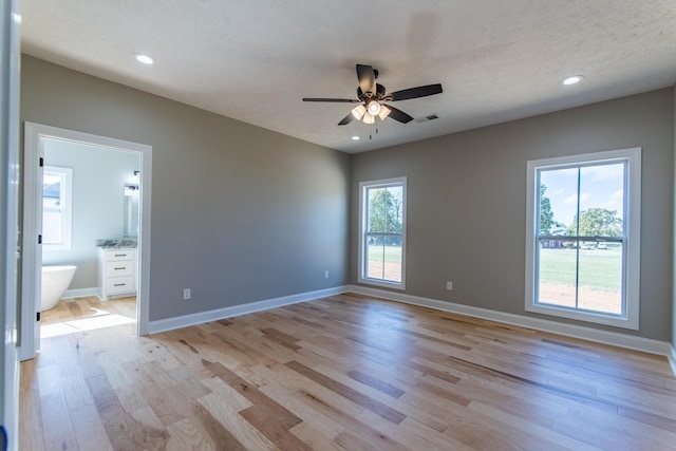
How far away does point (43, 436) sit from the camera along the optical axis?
1830 mm

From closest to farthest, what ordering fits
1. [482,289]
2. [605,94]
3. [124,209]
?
[605,94]
[482,289]
[124,209]

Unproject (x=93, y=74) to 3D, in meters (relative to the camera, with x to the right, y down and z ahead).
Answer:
(-2.46, -1.52, 3.09)

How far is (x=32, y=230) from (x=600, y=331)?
594 centimetres

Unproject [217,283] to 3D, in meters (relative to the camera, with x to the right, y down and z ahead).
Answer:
(-1.62, 0.78, 4.11)

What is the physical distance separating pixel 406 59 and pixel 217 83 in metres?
1.94

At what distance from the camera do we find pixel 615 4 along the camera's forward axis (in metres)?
2.03

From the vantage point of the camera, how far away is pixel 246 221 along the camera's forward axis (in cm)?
442

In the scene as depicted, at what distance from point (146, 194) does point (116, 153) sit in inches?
115

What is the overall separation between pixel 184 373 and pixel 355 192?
14.0 feet

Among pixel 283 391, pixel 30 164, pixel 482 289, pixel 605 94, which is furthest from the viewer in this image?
pixel 482 289

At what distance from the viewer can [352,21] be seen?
7.29 feet

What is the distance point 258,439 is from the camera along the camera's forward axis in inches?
72.7

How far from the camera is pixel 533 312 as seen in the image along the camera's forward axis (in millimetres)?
3926

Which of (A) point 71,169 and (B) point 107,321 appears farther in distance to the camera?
(A) point 71,169

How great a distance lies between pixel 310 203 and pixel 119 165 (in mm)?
3563

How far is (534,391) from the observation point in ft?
7.90

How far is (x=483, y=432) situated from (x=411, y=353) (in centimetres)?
118

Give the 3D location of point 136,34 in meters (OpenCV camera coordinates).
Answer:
(-1.58, -1.51, 2.42)

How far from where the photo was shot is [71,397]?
2.23 m

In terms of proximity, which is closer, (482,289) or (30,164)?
(30,164)

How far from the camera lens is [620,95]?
334cm

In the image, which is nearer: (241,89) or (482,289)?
(241,89)
